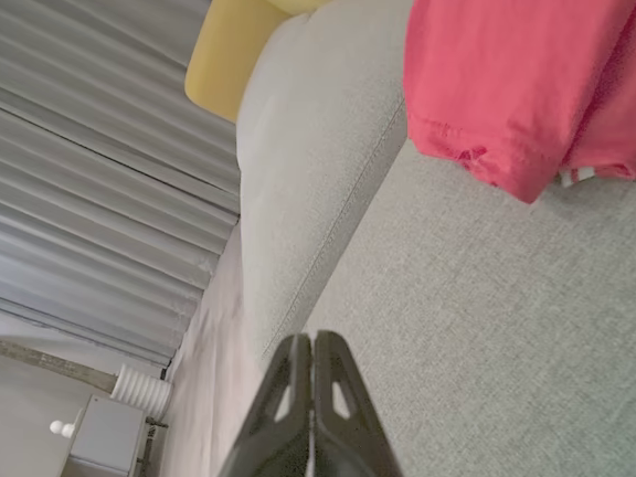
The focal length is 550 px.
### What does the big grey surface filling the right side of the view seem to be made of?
Woven fabric

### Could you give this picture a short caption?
Gripper reaching over a tilted living room scene

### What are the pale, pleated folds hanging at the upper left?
Curtains

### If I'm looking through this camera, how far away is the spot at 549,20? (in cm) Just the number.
20.7

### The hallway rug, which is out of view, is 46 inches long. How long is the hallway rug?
46 inches

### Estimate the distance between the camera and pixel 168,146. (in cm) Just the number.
368.7

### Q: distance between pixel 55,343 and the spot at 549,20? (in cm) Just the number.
419.7

